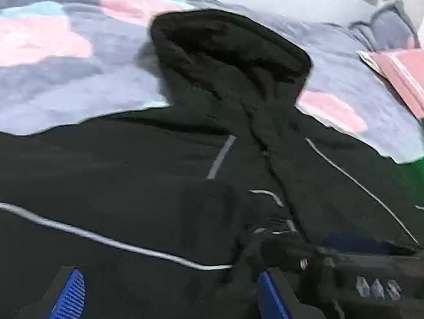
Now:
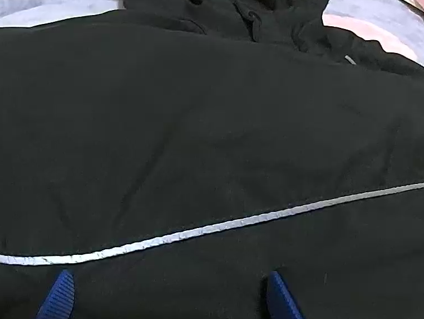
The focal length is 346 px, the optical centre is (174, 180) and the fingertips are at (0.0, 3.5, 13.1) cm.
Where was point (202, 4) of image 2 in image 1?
[222, 101]
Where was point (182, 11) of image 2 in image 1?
[208, 105]
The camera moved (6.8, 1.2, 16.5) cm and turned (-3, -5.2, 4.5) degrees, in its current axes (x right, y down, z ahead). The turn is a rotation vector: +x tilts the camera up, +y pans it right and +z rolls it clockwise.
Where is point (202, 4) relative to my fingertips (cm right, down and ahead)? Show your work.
Match in image 1: (222, 101)
Lens distortion: too large to triangulate
Estimated depth ~ 25.7 cm
Right of the camera ~ 2.3 cm
Down from the camera ~ -14.4 cm
Offset = (right, down, depth) - fingertips = (2.3, -14.4, 25.7) - (0.0, 3.5, 13.1) = (2.3, -17.9, 12.6) cm
Between the fingers? no
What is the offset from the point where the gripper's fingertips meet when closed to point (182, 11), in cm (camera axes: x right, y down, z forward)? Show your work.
Match in image 1: (208, 105)
Lens distortion: too large to triangulate
Estimated depth ~ 24.6 cm
Right of the camera ~ 0.6 cm
Down from the camera ~ -13.2 cm
Offset = (right, down, depth) - fingertips = (0.6, -13.2, 24.6) - (0.0, 3.5, 13.1) = (0.6, -16.7, 11.5) cm
Between the fingers? no
